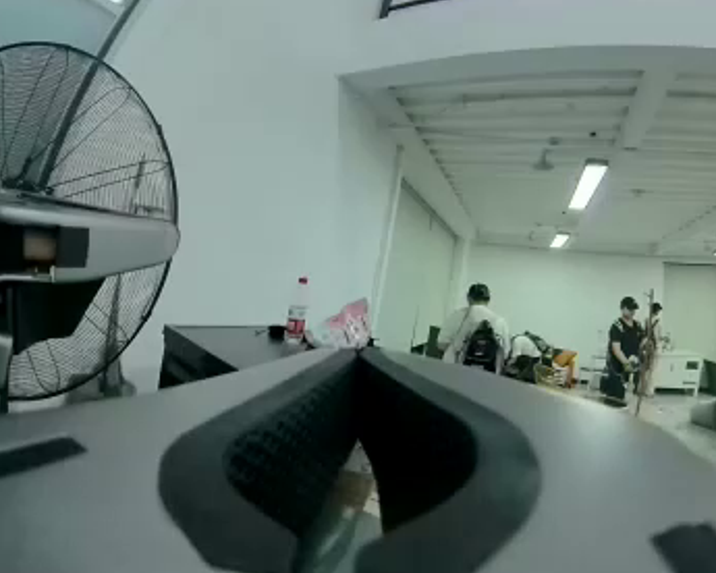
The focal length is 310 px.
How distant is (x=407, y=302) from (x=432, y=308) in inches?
47.53

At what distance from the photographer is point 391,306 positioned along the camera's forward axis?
11.682 ft

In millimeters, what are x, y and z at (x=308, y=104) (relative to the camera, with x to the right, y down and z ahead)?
(-293, -1011, 1552)

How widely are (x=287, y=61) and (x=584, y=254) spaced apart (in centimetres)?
608.2

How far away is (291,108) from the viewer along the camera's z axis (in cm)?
145.6

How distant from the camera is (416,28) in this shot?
4.740ft

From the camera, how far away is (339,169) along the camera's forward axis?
6.428ft

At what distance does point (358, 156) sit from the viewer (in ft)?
6.97

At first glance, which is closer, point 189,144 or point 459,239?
point 189,144

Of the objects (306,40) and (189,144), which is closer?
(189,144)

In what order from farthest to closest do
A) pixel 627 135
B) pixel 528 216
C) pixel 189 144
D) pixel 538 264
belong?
1. pixel 538 264
2. pixel 528 216
3. pixel 627 135
4. pixel 189 144

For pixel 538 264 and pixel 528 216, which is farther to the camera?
pixel 538 264

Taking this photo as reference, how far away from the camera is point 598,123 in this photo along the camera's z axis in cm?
188.4

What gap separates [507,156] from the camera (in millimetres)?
2826

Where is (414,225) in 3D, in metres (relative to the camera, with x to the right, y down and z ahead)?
(0.696, -0.740, 3.782)

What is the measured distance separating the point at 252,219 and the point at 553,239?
16.300ft

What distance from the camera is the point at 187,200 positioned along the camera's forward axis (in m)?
1.12

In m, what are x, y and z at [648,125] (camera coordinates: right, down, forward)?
(2.074, -0.986, 1.509)

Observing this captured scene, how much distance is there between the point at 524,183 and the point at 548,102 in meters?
1.70

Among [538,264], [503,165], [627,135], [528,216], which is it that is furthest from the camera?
[538,264]

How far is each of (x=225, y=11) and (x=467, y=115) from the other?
2.03 metres

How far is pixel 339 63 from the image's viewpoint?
5.537ft

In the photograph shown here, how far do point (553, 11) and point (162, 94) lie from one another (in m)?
1.93
